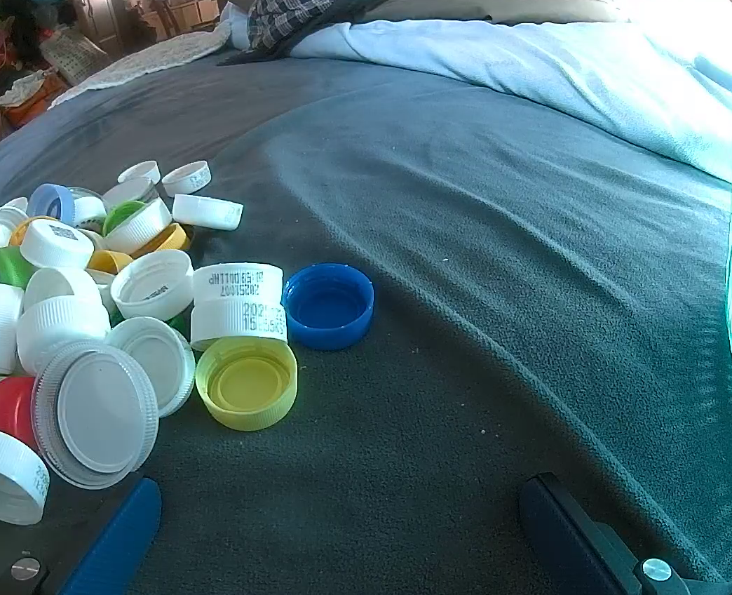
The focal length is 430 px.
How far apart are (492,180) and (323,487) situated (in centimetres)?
20.0

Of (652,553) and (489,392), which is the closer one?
(652,553)

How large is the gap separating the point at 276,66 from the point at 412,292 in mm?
542

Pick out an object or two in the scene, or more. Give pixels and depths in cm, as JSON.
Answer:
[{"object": "blue cap", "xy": [328, 304], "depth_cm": 14.9}, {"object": "yellow cap", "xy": [247, 384], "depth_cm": 12.3}]

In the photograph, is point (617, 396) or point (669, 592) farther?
point (617, 396)

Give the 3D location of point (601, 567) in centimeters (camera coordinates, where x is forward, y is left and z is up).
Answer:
(6.2, -4.7, -5.0)

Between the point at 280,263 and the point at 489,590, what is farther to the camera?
the point at 280,263

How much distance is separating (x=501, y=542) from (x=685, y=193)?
0.987 feet

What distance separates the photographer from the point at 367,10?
1.935ft

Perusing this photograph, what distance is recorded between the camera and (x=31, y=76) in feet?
3.718

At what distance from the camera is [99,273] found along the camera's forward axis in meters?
0.146

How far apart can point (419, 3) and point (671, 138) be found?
46.5 centimetres

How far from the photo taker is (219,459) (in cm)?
11.1

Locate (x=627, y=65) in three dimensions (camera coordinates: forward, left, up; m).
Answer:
(0.374, -0.298, 0.274)

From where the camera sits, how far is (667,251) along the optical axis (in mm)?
194

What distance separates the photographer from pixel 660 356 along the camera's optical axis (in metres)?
0.138

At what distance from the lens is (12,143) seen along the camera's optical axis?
49.7 centimetres

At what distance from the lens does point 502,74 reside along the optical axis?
0.411 meters
